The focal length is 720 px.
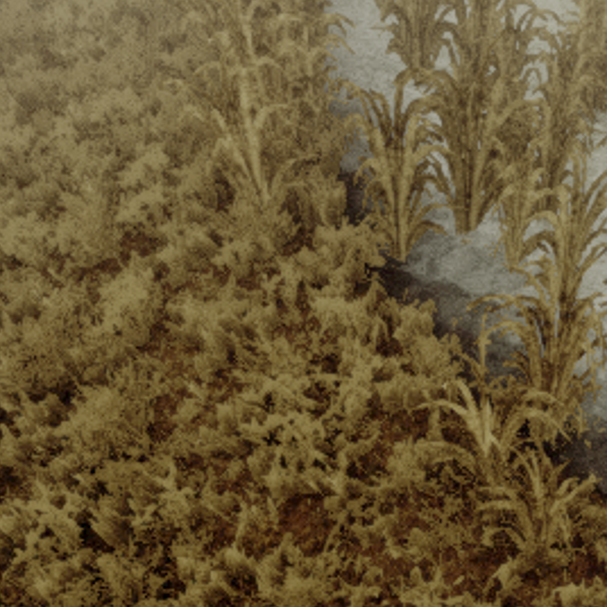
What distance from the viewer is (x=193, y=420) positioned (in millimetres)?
6131

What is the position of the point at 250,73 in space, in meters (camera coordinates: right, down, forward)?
(-0.41, -2.07, 7.00)

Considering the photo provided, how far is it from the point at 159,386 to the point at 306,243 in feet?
6.87

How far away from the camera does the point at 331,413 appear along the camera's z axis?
5294mm

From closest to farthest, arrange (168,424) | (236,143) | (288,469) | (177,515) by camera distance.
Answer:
1. (177,515)
2. (288,469)
3. (168,424)
4. (236,143)

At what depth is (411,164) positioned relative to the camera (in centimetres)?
584

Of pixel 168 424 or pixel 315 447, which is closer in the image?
pixel 315 447

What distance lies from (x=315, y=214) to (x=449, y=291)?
1.56 meters

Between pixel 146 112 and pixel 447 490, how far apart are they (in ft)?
18.5

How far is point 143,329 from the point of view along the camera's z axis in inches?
262

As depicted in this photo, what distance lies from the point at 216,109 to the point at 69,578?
368cm

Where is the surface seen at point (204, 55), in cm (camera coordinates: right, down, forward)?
(-100, -275, 875)

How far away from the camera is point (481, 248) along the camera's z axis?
6740mm

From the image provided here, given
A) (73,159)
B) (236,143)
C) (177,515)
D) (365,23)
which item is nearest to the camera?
(177,515)

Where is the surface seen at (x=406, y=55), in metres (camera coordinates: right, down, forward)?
(1.21, -2.78, 8.29)

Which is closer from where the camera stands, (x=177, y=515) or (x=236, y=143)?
(x=177, y=515)

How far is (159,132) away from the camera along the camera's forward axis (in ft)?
27.5

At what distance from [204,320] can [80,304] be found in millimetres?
1461

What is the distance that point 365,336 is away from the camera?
6205 millimetres

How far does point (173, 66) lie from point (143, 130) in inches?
35.0

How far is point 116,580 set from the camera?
17.1 feet

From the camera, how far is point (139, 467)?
5.27m

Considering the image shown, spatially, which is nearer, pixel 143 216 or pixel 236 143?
pixel 236 143
